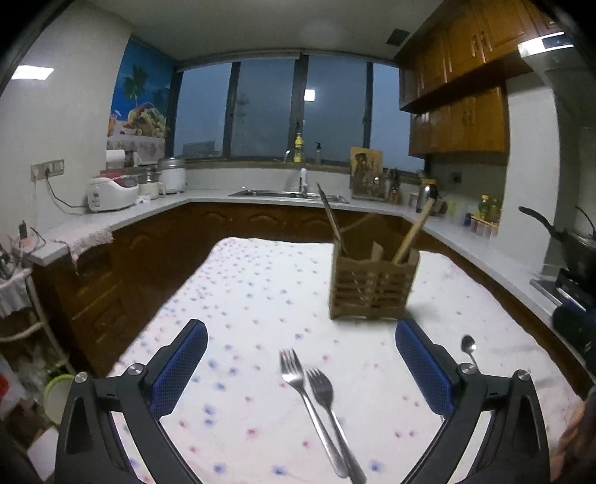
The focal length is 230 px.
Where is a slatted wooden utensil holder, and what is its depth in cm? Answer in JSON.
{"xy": [365, 288], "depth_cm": 38.1}
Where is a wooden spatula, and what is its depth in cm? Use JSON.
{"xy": [404, 249], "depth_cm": 39.7}
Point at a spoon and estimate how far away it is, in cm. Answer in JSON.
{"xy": [468, 345], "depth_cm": 30.4}
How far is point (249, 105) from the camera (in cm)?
182.0
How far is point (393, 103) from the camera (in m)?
1.756
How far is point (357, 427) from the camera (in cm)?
19.9
